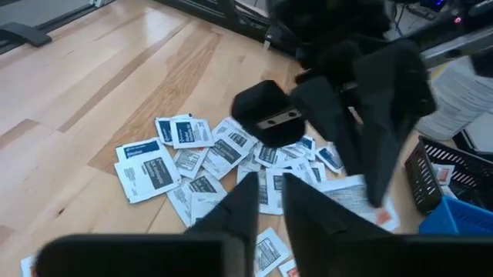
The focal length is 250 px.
the white packet near [190, 131] sideways correction (inches):
left 3
